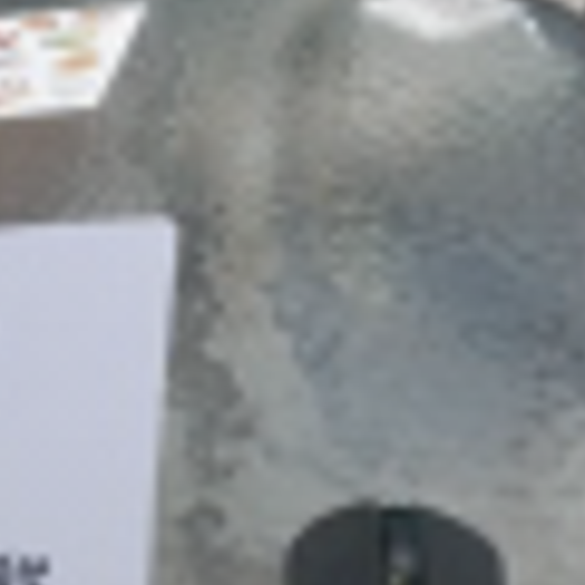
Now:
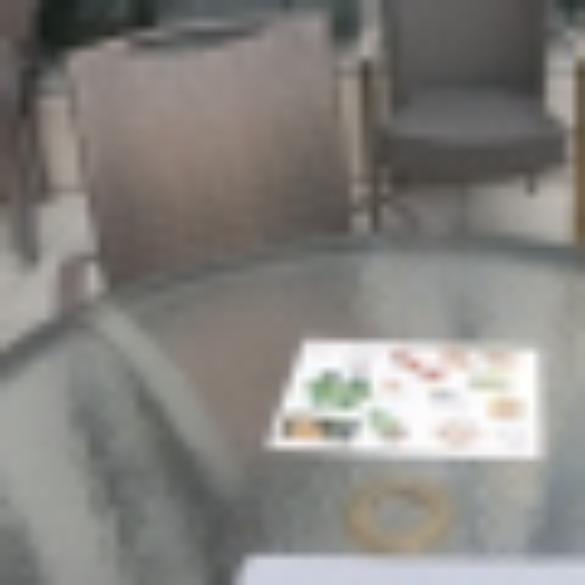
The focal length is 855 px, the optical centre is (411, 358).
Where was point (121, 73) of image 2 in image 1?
out of view
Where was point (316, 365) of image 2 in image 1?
out of view
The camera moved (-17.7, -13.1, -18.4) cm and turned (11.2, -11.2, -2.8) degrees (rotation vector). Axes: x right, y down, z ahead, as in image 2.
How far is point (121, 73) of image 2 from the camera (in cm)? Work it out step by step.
Same point in image 1: out of view, so can't triangulate
Depth by eye ~ 142.5 cm
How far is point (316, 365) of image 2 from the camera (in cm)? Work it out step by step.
Same point in image 1: out of view, so can't triangulate
Depth by eye ~ 77.3 cm
